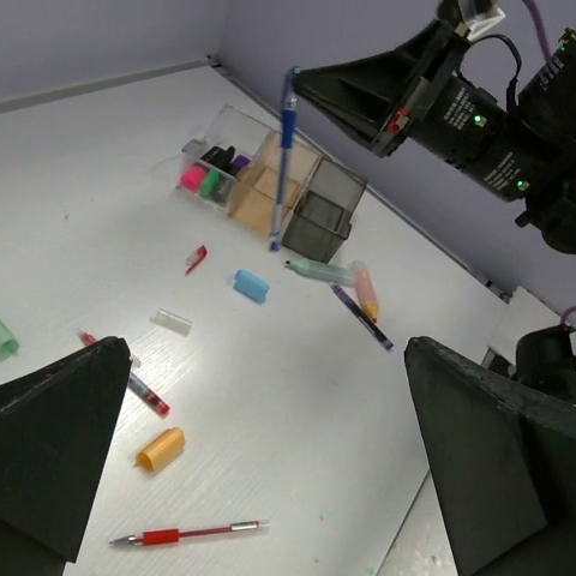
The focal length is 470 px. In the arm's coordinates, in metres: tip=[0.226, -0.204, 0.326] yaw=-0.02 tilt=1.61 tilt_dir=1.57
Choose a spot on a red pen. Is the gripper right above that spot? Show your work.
Red pen: pixel (159, 537)
Spot straight below the gripper: (142, 561)
Gap right in the image: about 0.009 m
Gap up in the image: about 0.016 m
Image right, in the arm's axes = (cos(yaw), sin(yaw)) = (cos(-0.02), sin(-0.02)) = (1.000, -0.020)
Image up, in the arm's axes = (-sin(yaw), cos(yaw)) = (0.020, 1.000)
Move = gap right * image right + gap up * image up = 0.009 * (1.000, -0.020) + 0.016 * (0.020, 1.000) = (0.009, 0.016) m
Goal = tip + move = (0.226, -0.204) + (0.009, 0.016) = (0.235, -0.188) m
Length of the move = sqrt(0.009^2 + 0.016^2) = 0.018 m
Lined up (within 0.02 m)? 0.018 < 0.02, so yes
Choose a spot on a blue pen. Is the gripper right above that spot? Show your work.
Blue pen: pixel (289, 99)
Spot straight below the gripper: (142, 561)
Gap right in the image: about 0.031 m
Gap up in the image: about 0.301 m
Image right, in the arm's axes = (cos(yaw), sin(yaw)) = (cos(-0.02), sin(-0.02)) = (1.000, -0.020)
Image up, in the arm's axes = (-sin(yaw), cos(yaw)) = (0.020, 1.000)
Move = gap right * image right + gap up * image up = 0.031 * (1.000, -0.020) + 0.301 * (0.020, 1.000) = (0.037, 0.300) m
Goal = tip + move = (0.226, -0.204) + (0.037, 0.300) = (0.263, 0.096) m
Length of the move = sqrt(0.037^2 + 0.300^2) = 0.302 m
Lined up (within 0.02 m)? 0.302 >= 0.02, so no
